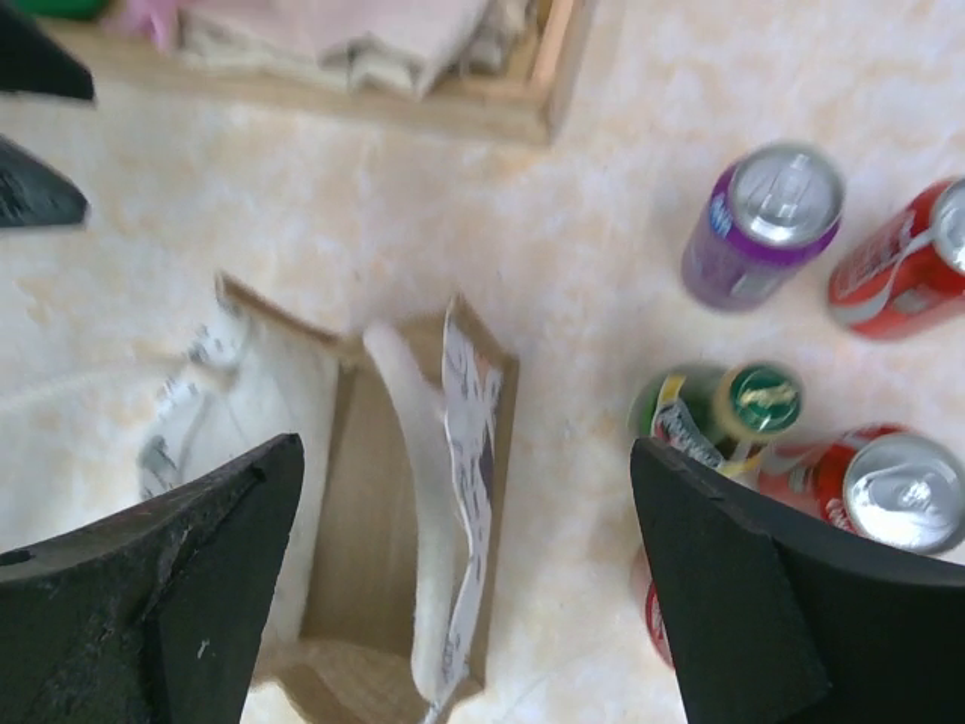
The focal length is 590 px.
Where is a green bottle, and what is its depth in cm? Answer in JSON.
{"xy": [718, 414], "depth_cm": 21.4}
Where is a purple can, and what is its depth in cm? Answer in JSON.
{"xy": [772, 214], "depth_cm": 28.9}
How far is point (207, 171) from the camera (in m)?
0.481
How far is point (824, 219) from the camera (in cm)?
28.7
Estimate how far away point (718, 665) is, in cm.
9.8
